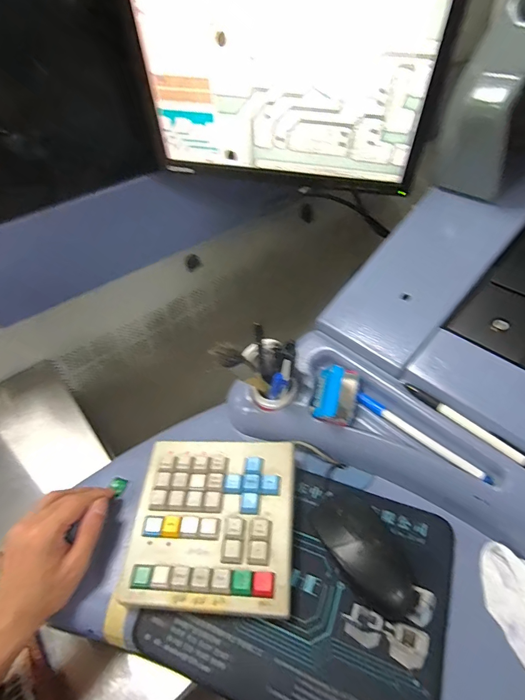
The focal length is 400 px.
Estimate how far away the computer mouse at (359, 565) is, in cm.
36.7
